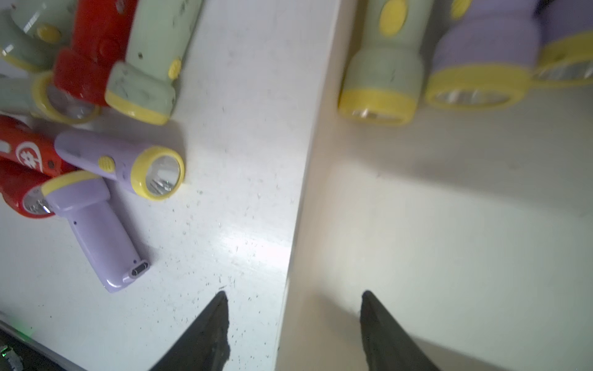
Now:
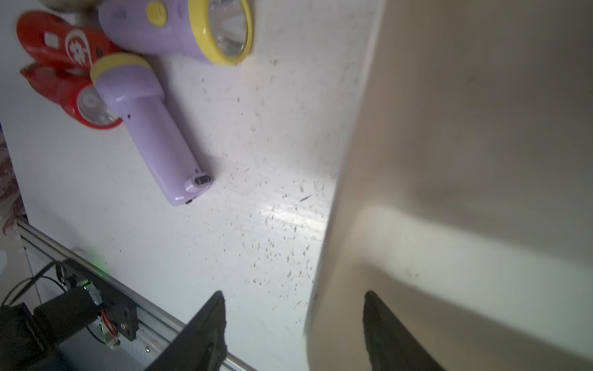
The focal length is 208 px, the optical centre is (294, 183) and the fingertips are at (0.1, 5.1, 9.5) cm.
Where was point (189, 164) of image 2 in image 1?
[128, 256]
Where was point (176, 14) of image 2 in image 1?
[120, 173]
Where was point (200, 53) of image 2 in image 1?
[136, 194]
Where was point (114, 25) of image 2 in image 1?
[68, 156]
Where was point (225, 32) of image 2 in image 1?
[160, 178]
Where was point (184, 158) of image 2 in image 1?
[124, 253]
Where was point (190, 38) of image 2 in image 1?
[129, 188]
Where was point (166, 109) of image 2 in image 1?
[110, 208]
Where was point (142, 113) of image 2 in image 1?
[87, 219]
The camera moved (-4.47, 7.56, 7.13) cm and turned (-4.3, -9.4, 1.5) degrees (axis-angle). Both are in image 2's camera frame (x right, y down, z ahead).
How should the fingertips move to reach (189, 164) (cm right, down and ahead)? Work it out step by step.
Same point in image 1: (128, 256)
Lens distortion: small, but non-square pixels can throw off triangulation
Depth by eye ≈ 18.2 cm
Right of the camera = (x − centre x) × depth ÷ focal length = (189 − 294) × 18.2 ÷ 208 = -9.2 cm
Down from the camera = (y − centre y) × depth ÷ focal length = (164 − 183) × 18.2 ÷ 208 = -1.7 cm
From the fingertips = (right, down, depth) − fingertips = (-9.2, -1.7, 18.2) − (0.1, 5.1, 9.5) = (-9.3, -6.8, 8.7) cm
Would the fingertips close on that exact spot? no
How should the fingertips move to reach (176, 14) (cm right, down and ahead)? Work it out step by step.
Same point in image 1: (120, 173)
Lens distortion: small, but non-square pixels can throw off triangulation
Depth by eye ≈ 12.3 cm
Right of the camera ≈ -7.0 cm
Down from the camera ≈ -9.3 cm
From the fingertips = (right, down, depth) − fingertips = (-7.0, -9.3, 12.3) − (0.1, 5.1, 9.5) = (-7.1, -14.4, 2.8) cm
Would the fingertips close on that exact spot? no
